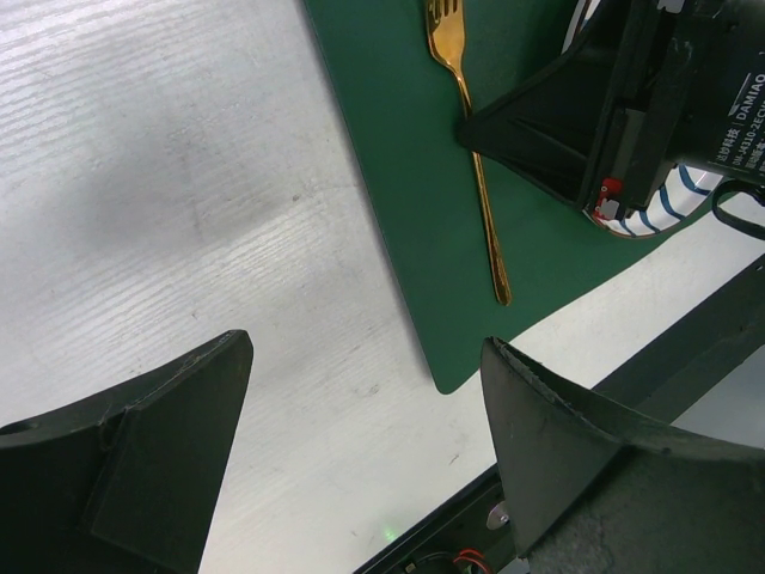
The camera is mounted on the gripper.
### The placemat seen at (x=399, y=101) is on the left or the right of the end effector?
Right.

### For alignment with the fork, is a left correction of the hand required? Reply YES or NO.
NO.

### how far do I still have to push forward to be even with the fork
Around 16.4 cm.

